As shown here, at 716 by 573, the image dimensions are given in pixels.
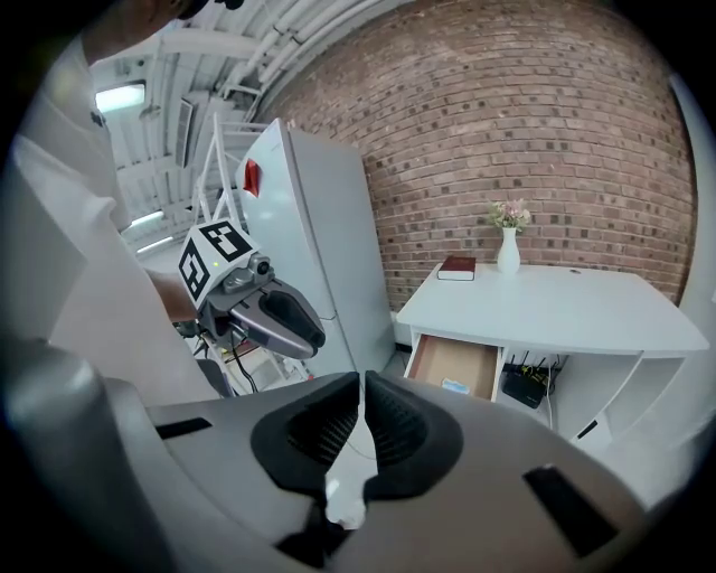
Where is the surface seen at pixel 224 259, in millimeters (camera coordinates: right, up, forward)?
(-141, 27, 149)

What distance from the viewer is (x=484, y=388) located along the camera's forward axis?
463 mm

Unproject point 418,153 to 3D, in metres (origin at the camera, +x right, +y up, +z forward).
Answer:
(0.338, 0.741, 0.790)

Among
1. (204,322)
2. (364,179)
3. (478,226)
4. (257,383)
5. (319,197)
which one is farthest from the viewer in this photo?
(257,383)

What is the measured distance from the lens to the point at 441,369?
59.8cm

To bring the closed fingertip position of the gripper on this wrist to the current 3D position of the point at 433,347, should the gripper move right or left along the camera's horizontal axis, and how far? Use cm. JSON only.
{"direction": "right", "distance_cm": 32.7}

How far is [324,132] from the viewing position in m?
1.015

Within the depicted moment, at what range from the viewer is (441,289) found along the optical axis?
26.90 inches

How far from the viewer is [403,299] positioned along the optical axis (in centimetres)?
124.9

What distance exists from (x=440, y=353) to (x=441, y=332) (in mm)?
220

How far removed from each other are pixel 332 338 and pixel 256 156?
96.8 centimetres

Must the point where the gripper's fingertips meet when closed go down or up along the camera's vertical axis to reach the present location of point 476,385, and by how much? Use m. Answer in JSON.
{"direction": "down", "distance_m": 0.313}

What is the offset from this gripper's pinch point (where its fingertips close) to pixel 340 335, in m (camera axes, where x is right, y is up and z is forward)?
(-0.088, -0.206, 0.741)

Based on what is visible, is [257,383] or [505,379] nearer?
[505,379]

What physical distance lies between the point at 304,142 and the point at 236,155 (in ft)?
2.648

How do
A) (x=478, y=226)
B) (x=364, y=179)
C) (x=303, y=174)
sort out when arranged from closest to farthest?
(x=303, y=174) < (x=478, y=226) < (x=364, y=179)

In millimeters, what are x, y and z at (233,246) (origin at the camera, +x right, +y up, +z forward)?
(-145, 44, 167)

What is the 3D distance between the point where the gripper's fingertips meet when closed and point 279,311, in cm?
15.4

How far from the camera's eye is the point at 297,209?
1.984 feet

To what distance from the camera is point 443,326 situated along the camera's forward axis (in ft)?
1.563

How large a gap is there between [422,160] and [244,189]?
3.144ft

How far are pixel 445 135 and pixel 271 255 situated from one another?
1.145m

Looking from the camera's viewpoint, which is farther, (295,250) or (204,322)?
(295,250)

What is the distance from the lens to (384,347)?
4.141 ft

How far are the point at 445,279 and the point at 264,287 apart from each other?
2.486 feet

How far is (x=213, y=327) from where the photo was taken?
6.11 inches

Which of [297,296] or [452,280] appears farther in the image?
[452,280]
